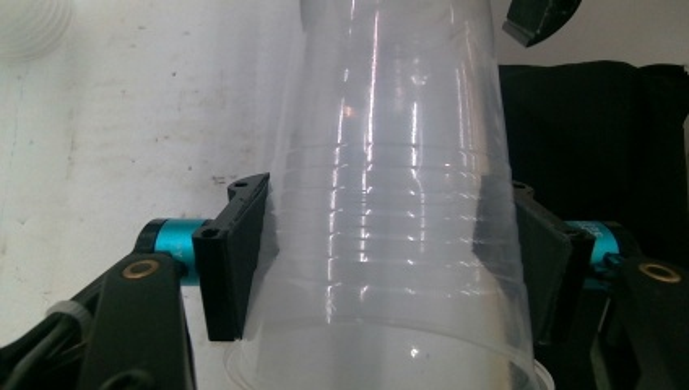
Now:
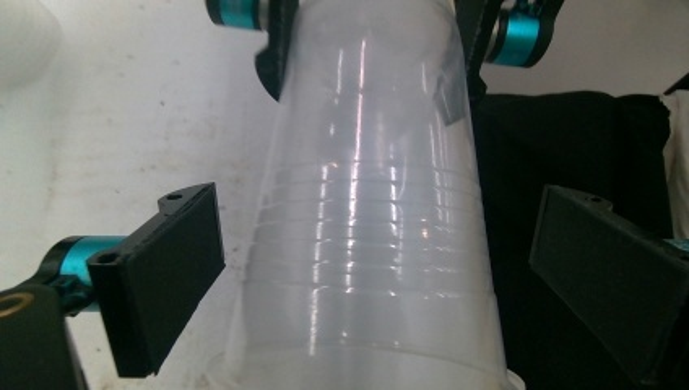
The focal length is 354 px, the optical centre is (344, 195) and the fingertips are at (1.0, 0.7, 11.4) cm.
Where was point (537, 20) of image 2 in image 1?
out of view
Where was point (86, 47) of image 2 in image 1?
[99, 18]
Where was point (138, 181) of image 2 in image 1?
[153, 151]
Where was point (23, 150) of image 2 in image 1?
[43, 121]
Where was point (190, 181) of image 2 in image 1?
[204, 151]
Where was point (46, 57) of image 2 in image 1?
[60, 28]
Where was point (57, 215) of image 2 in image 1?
[78, 183]
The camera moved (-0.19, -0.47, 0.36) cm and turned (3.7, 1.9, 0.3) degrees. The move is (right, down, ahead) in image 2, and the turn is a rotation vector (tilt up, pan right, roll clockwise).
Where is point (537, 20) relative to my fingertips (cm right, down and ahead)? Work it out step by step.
Same point in image 1: out of view, so can't triangulate
Estimated depth ~ 10.4 cm
Right of the camera = (x - centre x) * depth / focal length = (537 - 344) * 10.4 / 354 = 5.7 cm
Down from the camera = (y - centre y) * depth / focal length = (20 - 195) * 10.4 / 354 = -5.1 cm
From the fingertips = (right, down, depth) - fingertips = (5.7, -5.1, 10.4) - (1.0, 0.7, 11.4) = (4.7, -5.8, -1.0) cm
Would the fingertips close on that exact spot? no
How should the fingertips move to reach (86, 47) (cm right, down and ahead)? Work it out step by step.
Same point in image 1: (99, 18)
Lens distortion: small
Corrected for the turn = (99, 18) rotated by (-3.7, -1.9, -0.3) degrees = (88, 43)
Parallax in y = 43 - 47 = -4 px, too small to triangulate
Estimated depth ~ 25.5 cm
Right of the camera ~ -18.8 cm
Down from the camera ~ -10.7 cm
From the fingertips = (right, down, depth) - fingertips = (-18.8, -10.7, 25.5) - (1.0, 0.7, 11.4) = (-19.8, -11.4, 14.1) cm
Would the fingertips close on that exact spot? no
